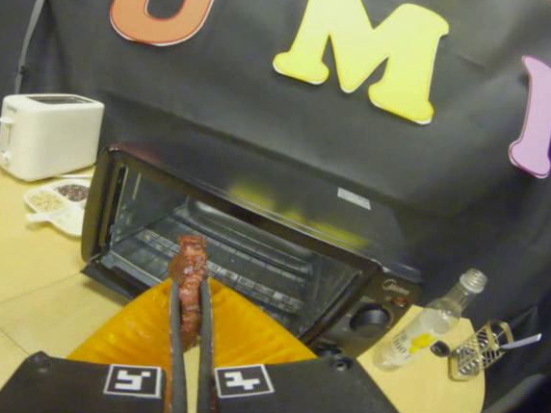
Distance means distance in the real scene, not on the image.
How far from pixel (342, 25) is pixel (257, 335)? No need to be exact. 642 millimetres
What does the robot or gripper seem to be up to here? It seems to be moving a piece of food into or out of the toaster oven.
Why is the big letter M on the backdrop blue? It isn't blue; the M is yellow.
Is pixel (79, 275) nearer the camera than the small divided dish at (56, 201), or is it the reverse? pixel (79, 275)
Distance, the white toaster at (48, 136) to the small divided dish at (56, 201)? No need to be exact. 148 millimetres
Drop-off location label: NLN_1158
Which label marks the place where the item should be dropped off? The drop-off location is labelled NLN_1158.
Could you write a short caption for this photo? A gripper holds a reddish-brown piece of food in front of an open countertop oven.
